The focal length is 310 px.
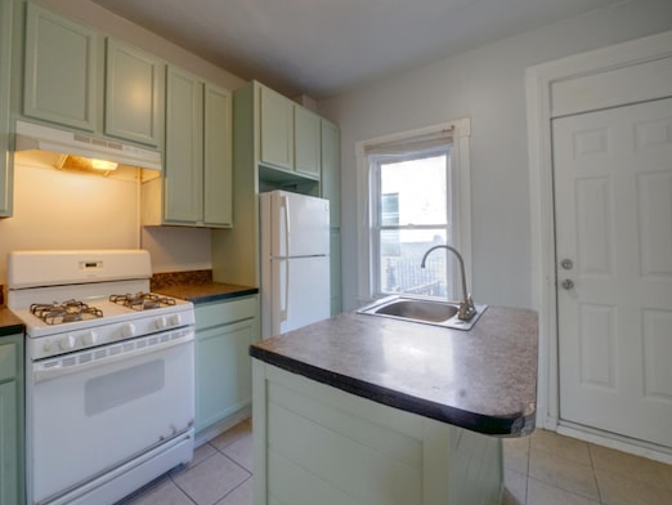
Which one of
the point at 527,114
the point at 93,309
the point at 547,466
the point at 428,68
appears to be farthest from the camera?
the point at 428,68

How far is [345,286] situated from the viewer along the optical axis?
10.2 feet

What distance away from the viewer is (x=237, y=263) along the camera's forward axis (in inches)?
93.2

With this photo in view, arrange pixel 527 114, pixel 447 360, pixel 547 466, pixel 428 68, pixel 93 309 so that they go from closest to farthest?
pixel 447 360 < pixel 93 309 < pixel 547 466 < pixel 527 114 < pixel 428 68

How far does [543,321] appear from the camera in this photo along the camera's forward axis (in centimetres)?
214

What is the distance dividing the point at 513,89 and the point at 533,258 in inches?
48.3

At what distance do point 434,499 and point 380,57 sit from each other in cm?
274

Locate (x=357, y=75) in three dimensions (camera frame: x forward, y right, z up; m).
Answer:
(2.71, 0.19, 1.59)

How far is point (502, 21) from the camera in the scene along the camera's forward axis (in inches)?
80.5

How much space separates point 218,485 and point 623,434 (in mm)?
2391

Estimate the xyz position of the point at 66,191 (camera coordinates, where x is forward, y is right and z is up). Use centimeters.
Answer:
(181, -163, 37)

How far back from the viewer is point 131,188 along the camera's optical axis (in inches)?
83.3

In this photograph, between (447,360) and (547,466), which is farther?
(547,466)

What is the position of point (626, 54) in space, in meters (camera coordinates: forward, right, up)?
(1.86, 1.76, 1.20)

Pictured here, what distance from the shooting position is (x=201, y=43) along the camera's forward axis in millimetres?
2231

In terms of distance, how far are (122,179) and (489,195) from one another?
2639 mm

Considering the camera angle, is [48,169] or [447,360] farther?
[48,169]

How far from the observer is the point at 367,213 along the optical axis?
2.92 meters

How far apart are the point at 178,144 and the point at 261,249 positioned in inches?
35.6

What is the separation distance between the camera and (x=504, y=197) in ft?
7.47

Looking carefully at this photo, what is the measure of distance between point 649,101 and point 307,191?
242cm

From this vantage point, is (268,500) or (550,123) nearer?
(268,500)

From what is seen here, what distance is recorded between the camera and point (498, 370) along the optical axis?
827 mm
